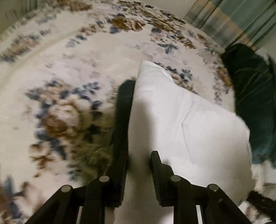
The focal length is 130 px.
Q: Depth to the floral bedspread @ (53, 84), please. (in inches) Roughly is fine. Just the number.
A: 10
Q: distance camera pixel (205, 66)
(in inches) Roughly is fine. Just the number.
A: 21
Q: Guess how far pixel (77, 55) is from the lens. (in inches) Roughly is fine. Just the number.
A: 12
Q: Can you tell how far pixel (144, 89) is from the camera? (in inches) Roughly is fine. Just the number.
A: 7
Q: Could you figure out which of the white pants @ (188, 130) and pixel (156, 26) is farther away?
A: pixel (156, 26)
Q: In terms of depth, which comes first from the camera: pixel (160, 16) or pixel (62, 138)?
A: pixel (62, 138)
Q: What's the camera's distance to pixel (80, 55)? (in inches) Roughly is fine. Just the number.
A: 12
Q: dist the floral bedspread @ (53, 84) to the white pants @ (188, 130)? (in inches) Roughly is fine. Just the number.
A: 12
